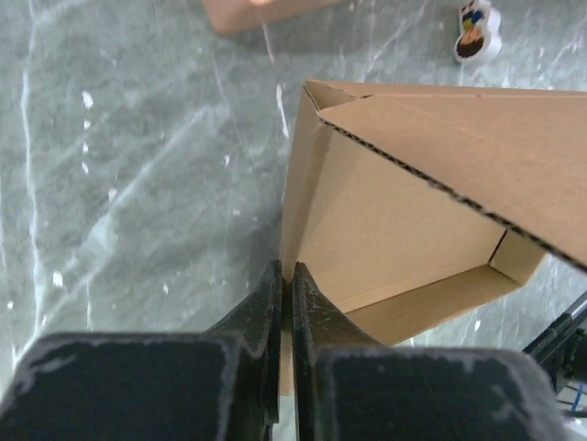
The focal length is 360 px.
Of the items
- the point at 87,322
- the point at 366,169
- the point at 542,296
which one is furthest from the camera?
the point at 542,296

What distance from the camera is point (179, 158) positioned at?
18.6 centimetres

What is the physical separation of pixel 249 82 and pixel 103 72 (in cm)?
7.4

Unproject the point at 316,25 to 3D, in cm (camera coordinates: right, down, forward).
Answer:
(1.5, -12.2, 22.1)

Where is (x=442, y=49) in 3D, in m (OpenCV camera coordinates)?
(0.120, -0.139, 0.286)

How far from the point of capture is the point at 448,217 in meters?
0.203

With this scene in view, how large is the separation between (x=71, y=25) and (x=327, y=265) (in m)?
0.158

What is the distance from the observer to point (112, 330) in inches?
6.97

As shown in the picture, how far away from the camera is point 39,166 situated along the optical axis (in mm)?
155

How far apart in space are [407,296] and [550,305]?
326 millimetres

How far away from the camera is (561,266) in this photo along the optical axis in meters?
0.446

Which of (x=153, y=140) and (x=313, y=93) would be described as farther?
(x=153, y=140)

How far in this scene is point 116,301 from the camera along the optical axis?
17.7cm

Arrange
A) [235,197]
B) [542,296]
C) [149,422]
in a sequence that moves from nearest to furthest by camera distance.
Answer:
[149,422], [235,197], [542,296]

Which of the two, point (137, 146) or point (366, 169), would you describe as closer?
point (366, 169)

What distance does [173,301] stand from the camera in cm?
19.2

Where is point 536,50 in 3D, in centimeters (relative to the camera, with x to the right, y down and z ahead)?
(24.8, -17.5, 36.2)

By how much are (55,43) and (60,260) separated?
0.095m

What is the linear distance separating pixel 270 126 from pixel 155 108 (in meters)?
0.065

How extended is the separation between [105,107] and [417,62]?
22.2cm

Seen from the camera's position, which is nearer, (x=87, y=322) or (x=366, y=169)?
(x=366, y=169)

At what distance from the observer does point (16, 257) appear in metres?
0.154

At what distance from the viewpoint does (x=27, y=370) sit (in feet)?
0.110
